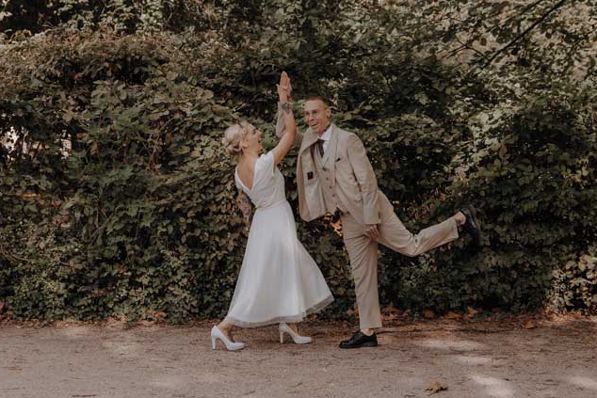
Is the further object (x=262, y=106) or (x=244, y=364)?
(x=262, y=106)

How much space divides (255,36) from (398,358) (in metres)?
4.73

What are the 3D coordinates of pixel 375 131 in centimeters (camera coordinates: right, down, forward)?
(77, -68, 854)

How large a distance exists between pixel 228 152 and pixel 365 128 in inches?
65.8

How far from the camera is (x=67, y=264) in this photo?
890 centimetres

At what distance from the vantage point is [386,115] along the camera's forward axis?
359 inches

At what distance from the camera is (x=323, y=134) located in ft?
24.0

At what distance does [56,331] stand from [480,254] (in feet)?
14.0

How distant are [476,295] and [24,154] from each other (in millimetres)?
4956

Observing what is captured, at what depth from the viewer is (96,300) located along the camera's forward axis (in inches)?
352

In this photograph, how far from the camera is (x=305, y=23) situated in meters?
10.2

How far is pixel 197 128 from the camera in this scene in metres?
8.85

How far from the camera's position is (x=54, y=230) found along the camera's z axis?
8.95 meters

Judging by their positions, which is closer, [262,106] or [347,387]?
[347,387]

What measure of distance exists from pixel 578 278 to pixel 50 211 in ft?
17.9

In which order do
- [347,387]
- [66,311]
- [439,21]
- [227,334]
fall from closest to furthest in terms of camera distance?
1. [347,387]
2. [227,334]
3. [66,311]
4. [439,21]

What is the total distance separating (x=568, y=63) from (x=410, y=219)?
4827 millimetres

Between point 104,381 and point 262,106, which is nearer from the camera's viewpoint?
point 104,381

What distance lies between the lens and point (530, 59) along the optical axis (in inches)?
451

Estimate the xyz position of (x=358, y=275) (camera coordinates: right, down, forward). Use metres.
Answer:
(0.52, 0.66, 7.42)

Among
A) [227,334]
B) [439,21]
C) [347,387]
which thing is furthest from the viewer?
[439,21]

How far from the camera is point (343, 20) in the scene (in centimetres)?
1120

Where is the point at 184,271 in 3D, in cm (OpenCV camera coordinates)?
(-116, 73, 874)
